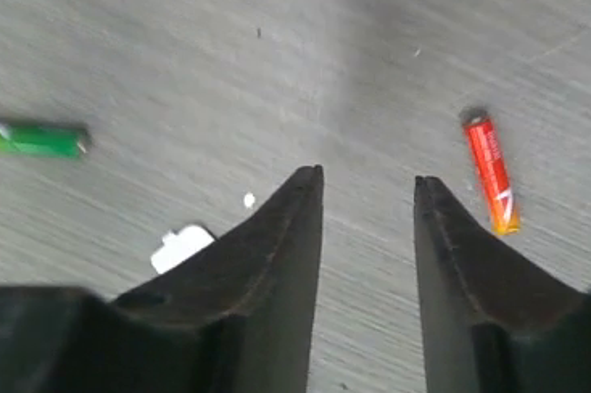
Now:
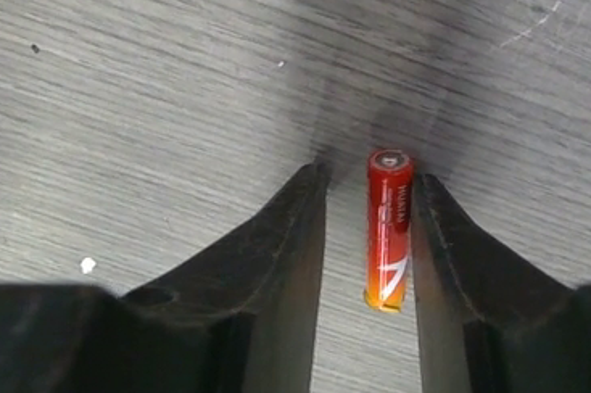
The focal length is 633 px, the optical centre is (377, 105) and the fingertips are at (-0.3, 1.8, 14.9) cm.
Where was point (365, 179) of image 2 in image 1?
[463, 136]
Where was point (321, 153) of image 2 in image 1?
[432, 117]
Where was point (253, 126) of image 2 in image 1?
[390, 96]
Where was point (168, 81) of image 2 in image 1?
[341, 60]
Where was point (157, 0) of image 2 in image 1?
[339, 2]
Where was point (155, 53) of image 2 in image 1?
[336, 40]
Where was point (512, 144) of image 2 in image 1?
[560, 117]
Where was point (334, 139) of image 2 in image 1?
[443, 106]
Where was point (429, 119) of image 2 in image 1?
[510, 96]
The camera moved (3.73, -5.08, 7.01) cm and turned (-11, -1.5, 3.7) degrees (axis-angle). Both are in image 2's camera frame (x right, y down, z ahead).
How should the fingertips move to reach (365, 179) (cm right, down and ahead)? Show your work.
Match in image 1: (463, 136)
Lens distortion: small
Without the rotation = (463, 136) rotated by (11, 1.5, -3.7) degrees = (479, 8)
Parallax in y = 8 - 179 = -171 px
Pixels from centre = 8 - 105 = -97 px
Depth = (focal length * move down - pixels from centre * move ahead) / parallax = (633 * (-5.08) - (-97) * 7.01) / (-171) = (-3215.64 - (-679.97)) / (-171) = -2535.67 / (-171) = 14.8 cm
Right of the camera = (x - centre x) * depth / focal length = (365 - 377) * 14.8 / 633 = -0.3 cm
Down from the camera = (y - centre y) * depth / focal length = (179 - 105) * 14.8 / 633 = 1.7 cm
Offset = (right, down, depth) - fingertips = (-0.3, 1.7, 14.8) - (-0.3, 1.8, 14.9) = (0.0, -0.1, -0.1) cm
Between the fingers? yes
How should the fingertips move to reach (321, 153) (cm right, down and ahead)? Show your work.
Match in image 1: (432, 117)
Lens distortion: small
Without the rotation = (432, 117) rotated by (11, 1.5, -3.7) degrees = (446, -10)
Parallax in y = -10 - 153 = -163 px
Pixels from centre = -10 - 105 = -115 px
Depth = (focal length * move down - pixels from centre * move ahead) / parallax = (633 * (-5.08) - (-115) * 7.01) / (-163) = (-3215.64 - (-806.15)) / (-163) = -2409.49 / (-163) = 14.8 cm
Right of the camera = (x - centre x) * depth / focal length = (321 - 377) * 14.8 / 633 = -1.3 cm
Down from the camera = (y - centre y) * depth / focal length = (153 - 105) * 14.8 / 633 = 1.1 cm
Offset = (right, down, depth) - fingertips = (-1.3, 1.1, 14.8) - (-0.3, 1.8, 14.9) = (-1.0, -0.7, -0.1) cm
Between the fingers? yes
